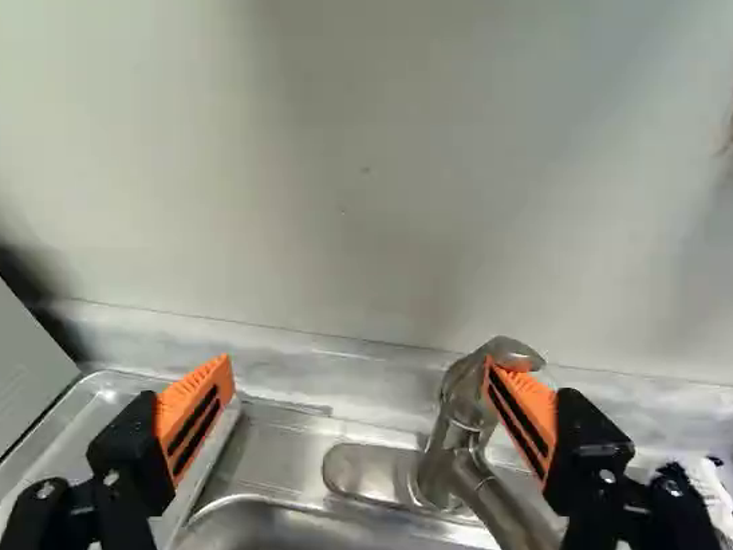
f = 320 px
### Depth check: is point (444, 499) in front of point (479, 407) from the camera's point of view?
no

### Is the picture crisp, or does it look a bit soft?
It looks a bit soft, with little fine detail showing.

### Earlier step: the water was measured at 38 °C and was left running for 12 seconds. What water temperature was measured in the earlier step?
The water was measured at 38 °C.

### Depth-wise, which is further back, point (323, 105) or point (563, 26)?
point (323, 105)

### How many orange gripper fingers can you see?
Two orange fingers.

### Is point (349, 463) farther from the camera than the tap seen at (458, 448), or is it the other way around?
point (349, 463)

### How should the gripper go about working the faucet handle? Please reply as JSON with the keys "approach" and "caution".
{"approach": "Press against the lever gently and move it slowly in the direction it turns freely.", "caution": "Avoid forcing it or knocking the spout, as the smooth metal can be slippery."}

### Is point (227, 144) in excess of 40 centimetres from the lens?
no

